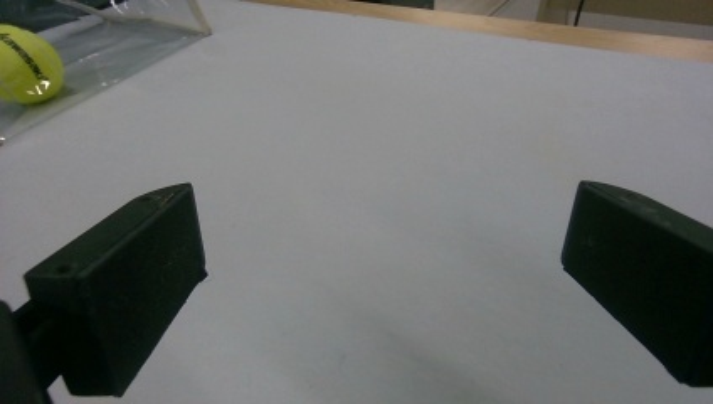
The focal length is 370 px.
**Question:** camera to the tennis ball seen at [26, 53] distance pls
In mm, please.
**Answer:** roughly 319mm

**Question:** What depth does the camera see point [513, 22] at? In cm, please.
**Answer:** roughly 41.1cm

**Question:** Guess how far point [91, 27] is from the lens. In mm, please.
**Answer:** roughly 506mm

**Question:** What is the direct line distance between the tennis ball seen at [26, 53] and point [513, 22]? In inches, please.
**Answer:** roughly 19.0in

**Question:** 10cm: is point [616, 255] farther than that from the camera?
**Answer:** no

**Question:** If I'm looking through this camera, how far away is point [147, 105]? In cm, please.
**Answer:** roughly 33.0cm

